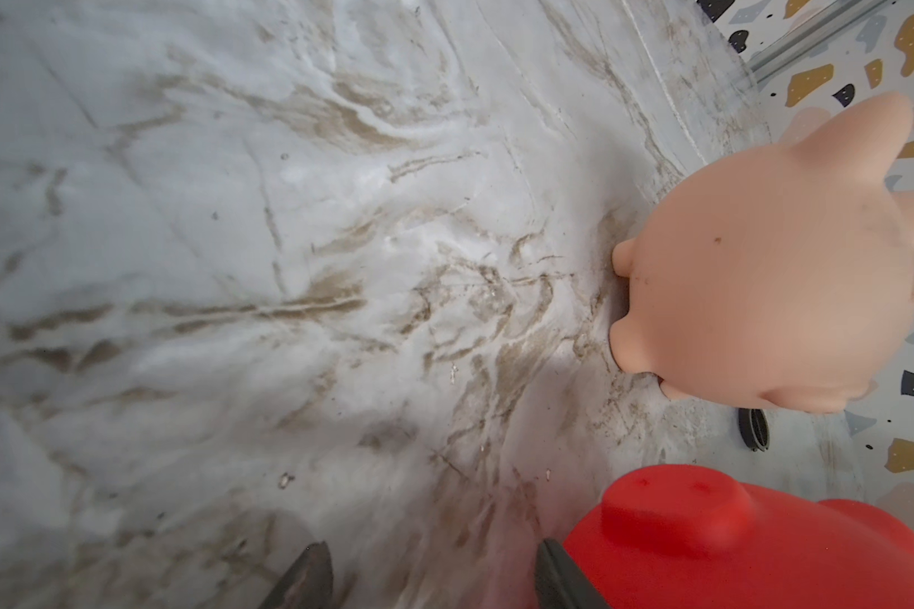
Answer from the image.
> How much further along its pointing direction must the tool tip go to reach the level of the peach pig? Roughly is fine.
8 centimetres.
> can u tell if the peach pig is left or right of gripper
Right.
> From the gripper's perspective, how far above or below its aim is the peach pig? Roughly is fine.
Up: 5 centimetres.
